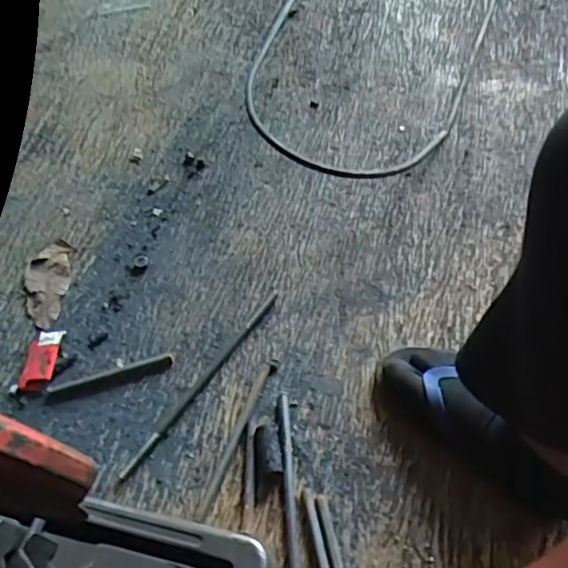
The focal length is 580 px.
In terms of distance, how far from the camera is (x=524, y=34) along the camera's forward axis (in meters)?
1.064

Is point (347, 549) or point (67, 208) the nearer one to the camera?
point (347, 549)

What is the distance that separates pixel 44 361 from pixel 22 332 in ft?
0.247

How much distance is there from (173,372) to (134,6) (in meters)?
0.881

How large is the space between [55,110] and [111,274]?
16.01 inches

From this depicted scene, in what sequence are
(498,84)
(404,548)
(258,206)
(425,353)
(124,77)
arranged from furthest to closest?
(124,77), (498,84), (258,206), (425,353), (404,548)

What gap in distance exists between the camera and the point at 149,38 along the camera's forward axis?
115.5 cm

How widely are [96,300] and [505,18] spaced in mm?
905

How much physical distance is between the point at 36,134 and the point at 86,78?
6.51 inches

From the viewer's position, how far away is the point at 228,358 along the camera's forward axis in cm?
74.0

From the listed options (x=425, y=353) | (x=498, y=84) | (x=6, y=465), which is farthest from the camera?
(x=498, y=84)

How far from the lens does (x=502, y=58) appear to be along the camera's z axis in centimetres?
103.3

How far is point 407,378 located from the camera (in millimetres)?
672

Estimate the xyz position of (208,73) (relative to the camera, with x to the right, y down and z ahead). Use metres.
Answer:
(-0.141, -0.392, 1.073)

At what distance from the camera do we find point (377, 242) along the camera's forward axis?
828mm

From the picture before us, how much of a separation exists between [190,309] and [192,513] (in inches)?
10.55

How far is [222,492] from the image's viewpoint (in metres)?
0.652

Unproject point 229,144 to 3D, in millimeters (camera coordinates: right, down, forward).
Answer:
(-92, -233, 964)

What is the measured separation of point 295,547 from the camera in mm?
613

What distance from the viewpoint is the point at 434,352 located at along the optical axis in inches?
27.30

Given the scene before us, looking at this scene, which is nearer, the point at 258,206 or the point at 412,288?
the point at 412,288

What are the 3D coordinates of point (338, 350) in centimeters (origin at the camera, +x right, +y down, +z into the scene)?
(6.9, 8.5, 73.7)
